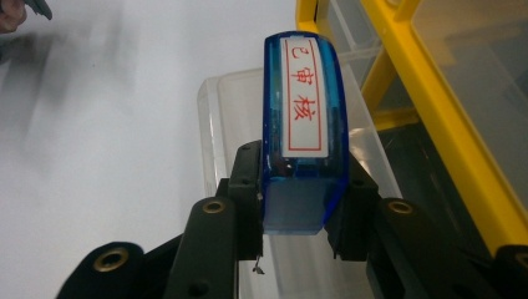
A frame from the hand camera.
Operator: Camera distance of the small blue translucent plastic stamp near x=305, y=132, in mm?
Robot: 71 mm
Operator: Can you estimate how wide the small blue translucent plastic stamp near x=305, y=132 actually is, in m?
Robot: 0.022 m
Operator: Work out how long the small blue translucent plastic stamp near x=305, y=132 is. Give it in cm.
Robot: 6.6 cm
